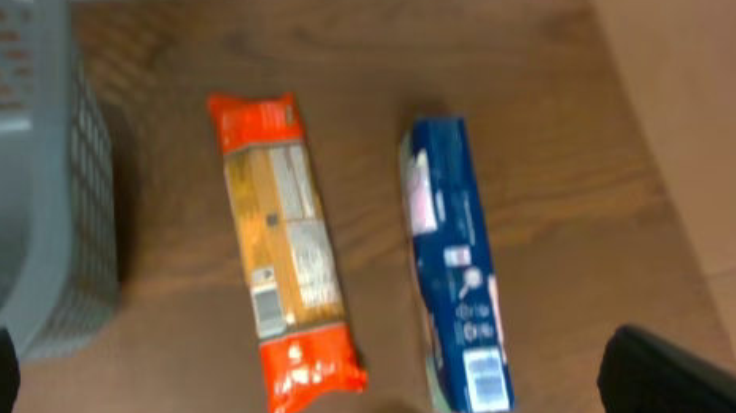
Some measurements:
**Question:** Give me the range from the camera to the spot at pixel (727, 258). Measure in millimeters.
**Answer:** 551 mm

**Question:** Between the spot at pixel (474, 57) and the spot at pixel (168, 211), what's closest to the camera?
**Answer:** the spot at pixel (168, 211)

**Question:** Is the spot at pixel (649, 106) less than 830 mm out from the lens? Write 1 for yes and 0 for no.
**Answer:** 1

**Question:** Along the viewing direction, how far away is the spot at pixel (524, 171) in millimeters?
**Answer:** 585 mm

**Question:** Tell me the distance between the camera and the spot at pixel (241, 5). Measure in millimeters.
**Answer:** 589 mm

